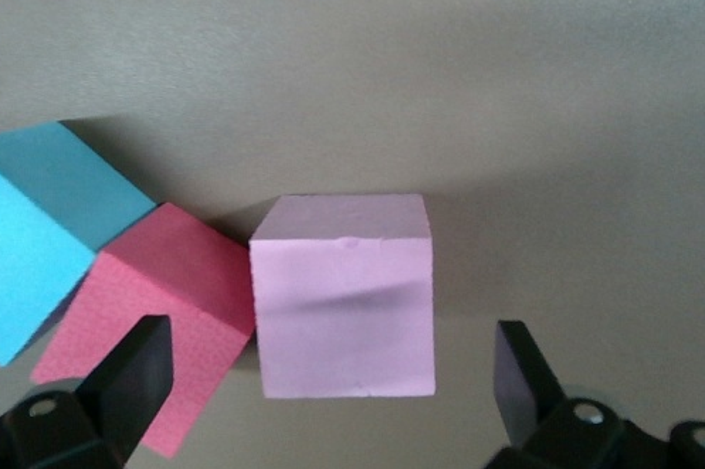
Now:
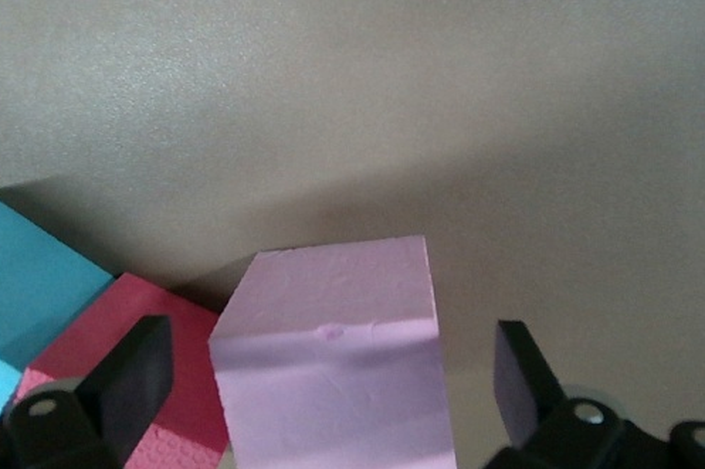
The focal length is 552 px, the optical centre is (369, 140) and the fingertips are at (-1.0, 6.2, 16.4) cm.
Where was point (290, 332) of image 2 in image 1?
[316, 239]
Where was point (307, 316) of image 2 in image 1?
[328, 232]
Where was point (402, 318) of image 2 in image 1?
[404, 236]
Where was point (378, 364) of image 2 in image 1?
[382, 268]
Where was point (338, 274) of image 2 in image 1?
[351, 211]
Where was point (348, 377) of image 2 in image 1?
[358, 277]
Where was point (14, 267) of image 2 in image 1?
[83, 180]
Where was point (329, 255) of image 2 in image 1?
[342, 200]
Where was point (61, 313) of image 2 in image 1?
[121, 220]
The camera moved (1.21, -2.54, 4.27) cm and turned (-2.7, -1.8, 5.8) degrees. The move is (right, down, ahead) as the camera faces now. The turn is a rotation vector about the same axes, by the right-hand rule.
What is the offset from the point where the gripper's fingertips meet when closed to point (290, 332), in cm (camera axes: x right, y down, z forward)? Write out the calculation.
In image 1: (316, 239)
Lens distortion: small
With the camera's turn undone = (316, 239) rotated by (2.7, 1.8, -5.8) degrees = (343, 216)
Disparity in y = 216 - 332 = -116 px
Pixels from centre = 216 - 140 = 76 px
Depth = (focal length · move down - pixels from centre · move ahead) / disparity = (552 · (-2.54) - 76 · 4.27) / (-116) = (-1402.08 - 324.52) / (-116) = -1726.6 / (-116) = 14.9 cm
Right of the camera = (x - centre x) · depth / focal length = (290 - 369) · 14.9 / 552 = -2.1 cm
Down from the camera = (y - centre y) · depth / focal length = (332 - 140) · 14.9 / 552 = 5.2 cm
Offset = (right, down, depth) - fingertips = (-2.1, 5.2, 14.9) - (-1.0, 6.2, 16.4) = (-1.1, -1.0, -1.5) cm
Would closing now pinch that exact spot? maybe
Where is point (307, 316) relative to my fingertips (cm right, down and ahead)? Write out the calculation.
In image 1: (328, 232)
Lens distortion: small
With the camera's turn undone = (328, 232) rotated by (2.7, 1.8, -5.8) degrees = (354, 208)
Disparity in y = 208 - 316 = -108 px
Pixels from centre = 208 - 140 = 68 px
Depth = (focal length · move down - pixels from centre · move ahead) / disparity = (552 · (-2.54) - 68 · 4.27) / (-108) = (-1402.08 - 290.36) / (-108) = -1692.44 / (-108) = 15.7 cm
Right of the camera = (x - centre x) · depth / focal length = (307 - 369) · 15.7 / 552 = -1.8 cm
Down from the camera = (y - centre y) · depth / focal length = (316 - 140) · 15.7 / 552 = 5.0 cm
Offset = (right, down, depth) - fingertips = (-1.8, 5.0, 15.7) - (-1.0, 6.2, 16.4) = (-0.8, -1.2, -0.7) cm
Would closing now pinch that exact spot? maybe
